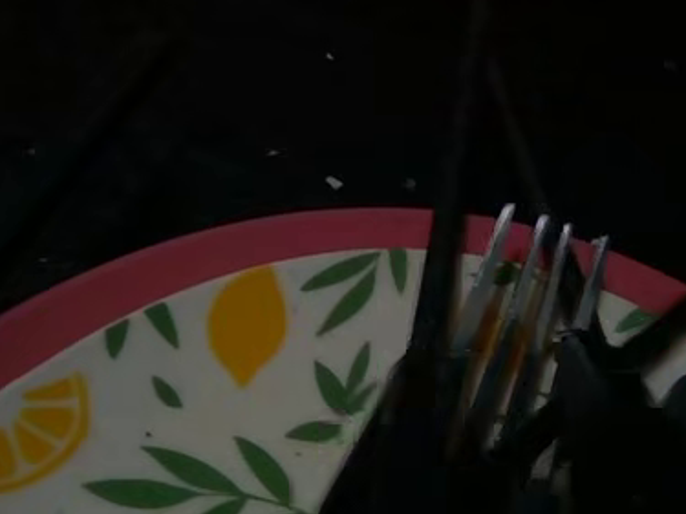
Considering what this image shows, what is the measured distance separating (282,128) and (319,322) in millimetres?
57

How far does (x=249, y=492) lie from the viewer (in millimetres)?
120

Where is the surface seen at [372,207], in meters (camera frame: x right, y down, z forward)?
(0.007, -0.011, 0.163)

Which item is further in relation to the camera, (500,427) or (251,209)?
(251,209)

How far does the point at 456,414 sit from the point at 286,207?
0.065 meters

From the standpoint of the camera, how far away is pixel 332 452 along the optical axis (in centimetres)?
12.5

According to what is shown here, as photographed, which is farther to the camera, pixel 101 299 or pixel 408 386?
pixel 101 299

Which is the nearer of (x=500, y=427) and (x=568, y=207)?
(x=500, y=427)

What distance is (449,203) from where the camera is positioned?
13.8 cm

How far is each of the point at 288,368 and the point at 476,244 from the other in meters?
0.040

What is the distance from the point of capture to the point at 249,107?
0.572 feet

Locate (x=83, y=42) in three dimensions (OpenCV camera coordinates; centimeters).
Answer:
(-5.7, -4.8, 17.6)

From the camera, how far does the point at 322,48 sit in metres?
0.190

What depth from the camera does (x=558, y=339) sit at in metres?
0.124

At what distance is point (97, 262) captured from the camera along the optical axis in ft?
0.476

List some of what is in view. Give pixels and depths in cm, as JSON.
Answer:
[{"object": "lemon-print plate", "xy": [125, 445], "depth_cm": 12.1}, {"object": "silver fork", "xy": [533, 302], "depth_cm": 12.8}]

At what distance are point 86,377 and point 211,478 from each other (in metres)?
0.026

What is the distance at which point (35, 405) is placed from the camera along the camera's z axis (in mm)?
122
